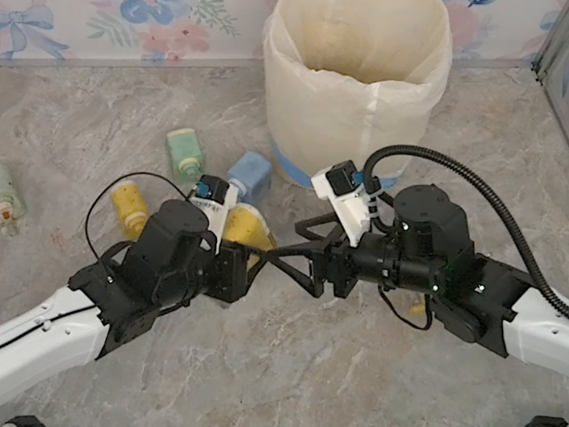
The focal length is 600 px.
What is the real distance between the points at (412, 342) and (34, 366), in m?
0.584
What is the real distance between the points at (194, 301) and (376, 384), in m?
0.324
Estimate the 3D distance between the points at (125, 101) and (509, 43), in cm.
79.4
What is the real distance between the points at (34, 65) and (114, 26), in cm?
19.2
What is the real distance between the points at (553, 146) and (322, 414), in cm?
65.9
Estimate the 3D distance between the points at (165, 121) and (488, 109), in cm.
62.6
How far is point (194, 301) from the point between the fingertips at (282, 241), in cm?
13.7
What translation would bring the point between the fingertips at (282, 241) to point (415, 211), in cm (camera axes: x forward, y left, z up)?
-15.1, -12.1, 6.0
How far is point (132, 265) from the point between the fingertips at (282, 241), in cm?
21.2
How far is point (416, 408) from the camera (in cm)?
82.4
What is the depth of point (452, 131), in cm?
112.7
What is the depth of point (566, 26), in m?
1.173
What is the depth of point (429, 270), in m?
0.616
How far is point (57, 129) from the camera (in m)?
1.128
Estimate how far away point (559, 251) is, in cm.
96.8
